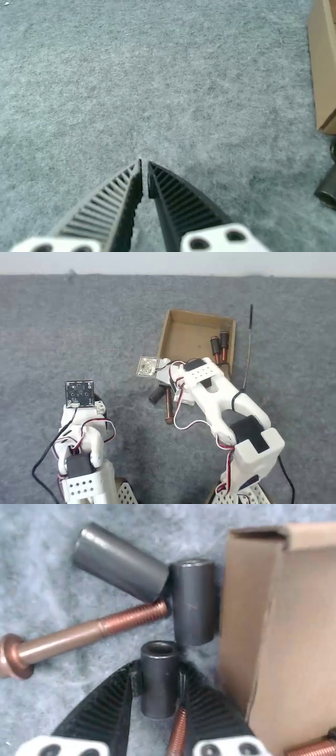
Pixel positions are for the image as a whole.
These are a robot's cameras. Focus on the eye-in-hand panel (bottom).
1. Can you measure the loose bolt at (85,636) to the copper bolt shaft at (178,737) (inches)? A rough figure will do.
Roughly 3 in in a straight line.
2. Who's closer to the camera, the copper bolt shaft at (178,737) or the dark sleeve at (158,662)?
It's the dark sleeve.
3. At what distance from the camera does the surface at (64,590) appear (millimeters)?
Maybe 108 mm.
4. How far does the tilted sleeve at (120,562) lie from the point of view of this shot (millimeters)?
Depth: 98 mm.
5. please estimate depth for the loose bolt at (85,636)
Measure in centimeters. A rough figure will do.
That's 11 cm.
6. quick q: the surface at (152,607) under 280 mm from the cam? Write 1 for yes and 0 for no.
1
